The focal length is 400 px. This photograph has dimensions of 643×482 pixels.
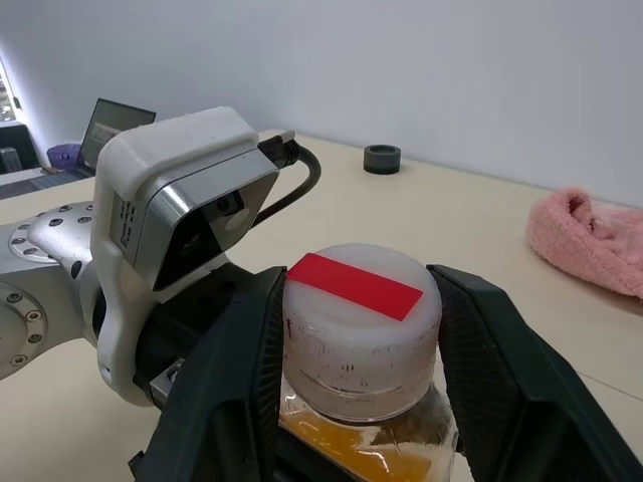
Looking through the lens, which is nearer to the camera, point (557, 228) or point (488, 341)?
point (488, 341)

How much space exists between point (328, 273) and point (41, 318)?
0.475 ft

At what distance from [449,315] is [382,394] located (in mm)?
23

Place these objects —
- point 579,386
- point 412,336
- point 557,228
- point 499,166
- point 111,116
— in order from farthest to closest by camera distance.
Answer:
point 111,116
point 499,166
point 557,228
point 412,336
point 579,386

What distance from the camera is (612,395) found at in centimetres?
26.9

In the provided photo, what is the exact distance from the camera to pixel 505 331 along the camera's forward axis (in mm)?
69

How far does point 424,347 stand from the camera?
8.7cm

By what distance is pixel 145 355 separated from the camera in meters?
0.142

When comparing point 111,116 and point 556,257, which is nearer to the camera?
point 556,257

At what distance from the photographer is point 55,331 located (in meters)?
0.180

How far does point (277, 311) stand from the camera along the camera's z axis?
87mm

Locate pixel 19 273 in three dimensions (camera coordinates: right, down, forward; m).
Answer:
(-0.122, 0.012, 0.160)

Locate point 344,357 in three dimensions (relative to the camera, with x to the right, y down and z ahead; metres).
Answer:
(0.005, 0.024, 0.085)

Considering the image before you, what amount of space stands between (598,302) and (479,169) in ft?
1.120

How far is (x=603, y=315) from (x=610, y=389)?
0.294 ft

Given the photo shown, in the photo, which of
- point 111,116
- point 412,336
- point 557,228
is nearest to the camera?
point 412,336

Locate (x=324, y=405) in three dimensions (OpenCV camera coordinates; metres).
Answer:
(0.001, 0.039, 0.095)

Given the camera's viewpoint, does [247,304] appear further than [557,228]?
No

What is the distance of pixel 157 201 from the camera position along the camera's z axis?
98 millimetres

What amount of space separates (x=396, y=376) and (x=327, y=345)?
0.056ft

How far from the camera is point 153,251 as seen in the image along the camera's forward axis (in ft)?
0.355

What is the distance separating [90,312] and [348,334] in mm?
129

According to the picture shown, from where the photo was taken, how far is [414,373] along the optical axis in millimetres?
90
